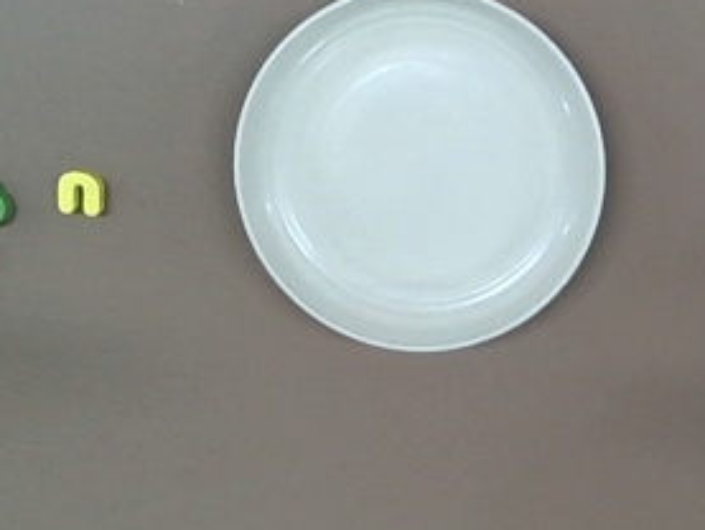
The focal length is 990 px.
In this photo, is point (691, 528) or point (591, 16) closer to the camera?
point (591, 16)

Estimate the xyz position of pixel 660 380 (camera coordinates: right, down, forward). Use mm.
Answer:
(180, 68, 557)

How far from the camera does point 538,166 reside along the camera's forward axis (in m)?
0.533

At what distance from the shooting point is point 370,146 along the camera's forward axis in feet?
1.795

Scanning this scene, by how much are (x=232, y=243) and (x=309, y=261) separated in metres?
0.047

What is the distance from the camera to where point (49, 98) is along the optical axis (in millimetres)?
576

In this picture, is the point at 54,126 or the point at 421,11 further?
the point at 54,126

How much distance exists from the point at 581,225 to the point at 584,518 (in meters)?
0.185

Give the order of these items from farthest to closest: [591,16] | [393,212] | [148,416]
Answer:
[148,416] → [393,212] → [591,16]

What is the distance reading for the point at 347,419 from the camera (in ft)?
1.951

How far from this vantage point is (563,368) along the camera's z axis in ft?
1.853

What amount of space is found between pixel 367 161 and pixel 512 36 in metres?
0.105

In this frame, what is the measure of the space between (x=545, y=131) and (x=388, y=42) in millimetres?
97

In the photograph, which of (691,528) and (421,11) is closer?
(421,11)

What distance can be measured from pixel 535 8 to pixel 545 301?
0.159 m

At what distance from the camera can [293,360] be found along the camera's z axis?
0.591 m

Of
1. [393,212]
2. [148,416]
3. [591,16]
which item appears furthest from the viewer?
[148,416]

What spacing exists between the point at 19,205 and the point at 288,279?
0.528 ft

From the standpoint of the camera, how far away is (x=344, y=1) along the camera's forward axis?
20.16 inches

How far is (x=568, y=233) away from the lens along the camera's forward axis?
531 millimetres

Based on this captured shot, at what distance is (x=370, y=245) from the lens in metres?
0.560

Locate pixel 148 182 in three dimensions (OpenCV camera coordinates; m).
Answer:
(-0.112, -0.047, 0.579)

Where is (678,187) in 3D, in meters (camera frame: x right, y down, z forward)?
(0.181, -0.044, 0.531)
